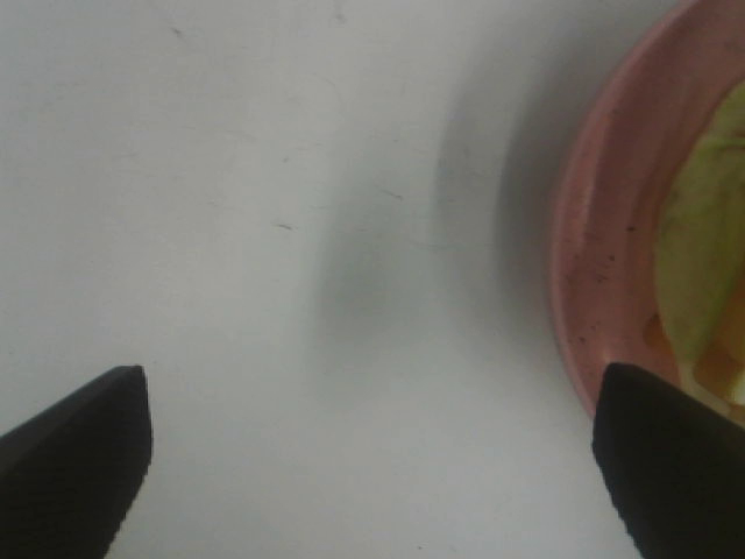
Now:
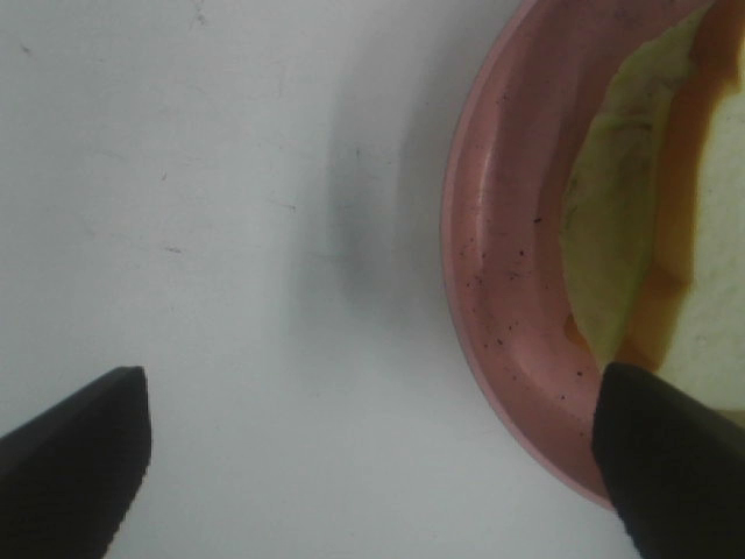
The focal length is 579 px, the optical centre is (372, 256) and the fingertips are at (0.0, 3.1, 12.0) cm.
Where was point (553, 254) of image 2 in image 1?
[643, 261]
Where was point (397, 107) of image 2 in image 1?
[508, 113]
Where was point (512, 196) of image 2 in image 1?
[609, 204]
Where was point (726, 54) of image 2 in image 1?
out of view
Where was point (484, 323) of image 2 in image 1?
[570, 321]
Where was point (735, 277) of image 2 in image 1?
out of view
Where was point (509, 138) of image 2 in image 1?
[613, 149]
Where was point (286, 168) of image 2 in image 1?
[398, 160]
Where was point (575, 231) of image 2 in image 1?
[670, 240]
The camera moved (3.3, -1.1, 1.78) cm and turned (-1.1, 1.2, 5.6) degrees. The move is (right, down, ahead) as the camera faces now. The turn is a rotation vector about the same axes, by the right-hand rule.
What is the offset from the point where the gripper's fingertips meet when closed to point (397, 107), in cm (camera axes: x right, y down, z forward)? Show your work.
In image 1: (508, 113)
Lens distortion: small
Without the rotation = (508, 113) rotated by (1.1, -1.2, -5.6) degrees = (481, 90)
Parallax in x = 481 - 397 = 84 px
Pixels from centre = 481 - 372 = 109 px
Depth = (focal length * move right - pixels from centre * move ahead) / parallax = (579 * 3.3 - 109 * 1.78) / 84 = (1910.7 - 194.02) / 84 = 1716.68 / 84 = 20.4 cm
Right of the camera = (x - centre x) * depth / focal length = (397 - 372) * 20.4 / 579 = 0.9 cm
Down from the camera = (y - centre y) * depth / focal length = (107 - 256) * 20.4 / 579 = -5.2 cm
From the fingertips = (right, down, depth) - fingertips = (0.9, -5.2, 20.4) - (0.0, 3.1, 12.0) = (0.9, -8.3, 8.4) cm
If I closed now, would that point be between the fingertips? no
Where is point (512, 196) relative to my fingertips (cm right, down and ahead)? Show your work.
In image 1: (609, 204)
Lens distortion: small
Without the rotation = (609, 204) rotated by (1.1, -1.2, -5.6) degrees = (589, 171)
Parallax in x = 589 - 512 = 77 px
Pixels from centre = 589 - 372 = 217 px
Depth = (focal length * move right - pixels from centre * move ahead) / parallax = (579 * 3.3 - 217 * 1.78) / 77 = (1910.7 - 386.26) / 77 = 1524.44 / 77 = 19.8 cm
Right of the camera = (x - centre x) * depth / focal length = (512 - 372) * 19.8 / 579 = 4.8 cm
Down from the camera = (y - centre y) * depth / focal length = (196 - 256) * 19.8 / 579 = -2.1 cm
From the fingertips = (right, down, depth) - fingertips = (4.8, -2.1, 19.8) - (0.0, 3.1, 12.0) = (4.8, -5.2, 7.8) cm
If I closed now, would that point be between the fingertips? no
